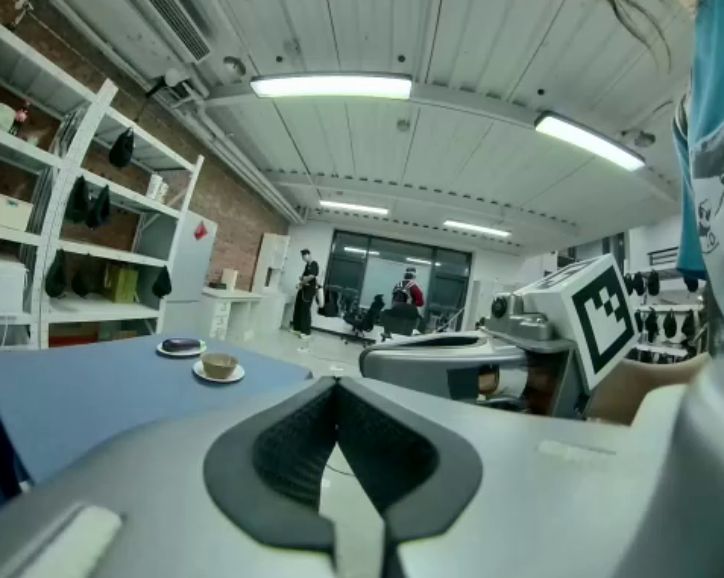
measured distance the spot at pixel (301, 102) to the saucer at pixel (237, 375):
8.0 feet
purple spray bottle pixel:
not in the image
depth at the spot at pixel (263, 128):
7.3 feet
